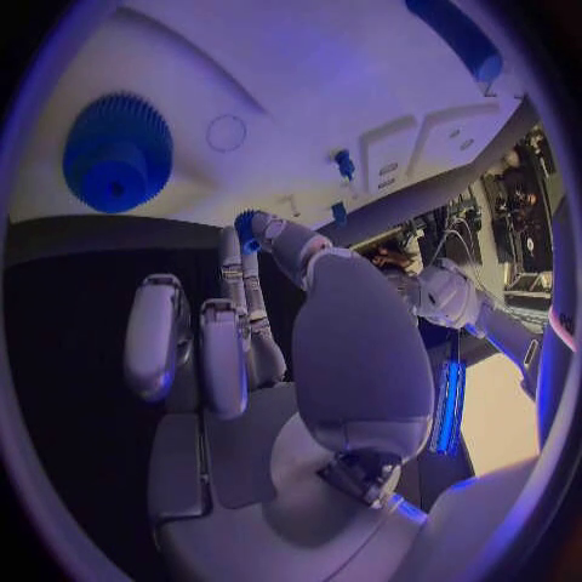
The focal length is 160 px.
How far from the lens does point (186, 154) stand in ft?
0.251

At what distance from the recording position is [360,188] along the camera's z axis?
19.4 centimetres

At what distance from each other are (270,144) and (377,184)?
15.6 centimetres

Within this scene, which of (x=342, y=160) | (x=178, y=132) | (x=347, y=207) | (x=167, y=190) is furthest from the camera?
(x=347, y=207)

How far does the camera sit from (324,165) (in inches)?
5.37

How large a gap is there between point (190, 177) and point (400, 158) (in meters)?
0.202

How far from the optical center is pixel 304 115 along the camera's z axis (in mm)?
81

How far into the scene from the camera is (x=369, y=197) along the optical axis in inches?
8.98

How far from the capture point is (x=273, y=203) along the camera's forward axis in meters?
0.175

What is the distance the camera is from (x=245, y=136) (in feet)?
0.275

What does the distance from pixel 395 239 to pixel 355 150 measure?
1.944 m

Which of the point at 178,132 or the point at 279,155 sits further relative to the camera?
the point at 279,155

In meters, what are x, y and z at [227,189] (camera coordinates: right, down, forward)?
(-0.050, -0.070, 0.126)

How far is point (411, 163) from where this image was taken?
0.140m

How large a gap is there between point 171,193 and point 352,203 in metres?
0.245

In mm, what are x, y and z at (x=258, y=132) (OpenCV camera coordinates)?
(-17, -81, 85)

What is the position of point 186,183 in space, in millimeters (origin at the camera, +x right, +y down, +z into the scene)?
(-74, -63, 98)

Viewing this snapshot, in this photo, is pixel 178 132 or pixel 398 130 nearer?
pixel 178 132

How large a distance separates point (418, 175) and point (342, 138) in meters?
0.175

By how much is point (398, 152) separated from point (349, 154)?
55mm

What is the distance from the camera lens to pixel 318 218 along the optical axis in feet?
0.868

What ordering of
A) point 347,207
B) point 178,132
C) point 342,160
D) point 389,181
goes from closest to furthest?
1. point 178,132
2. point 342,160
3. point 389,181
4. point 347,207

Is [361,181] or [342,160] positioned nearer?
[342,160]
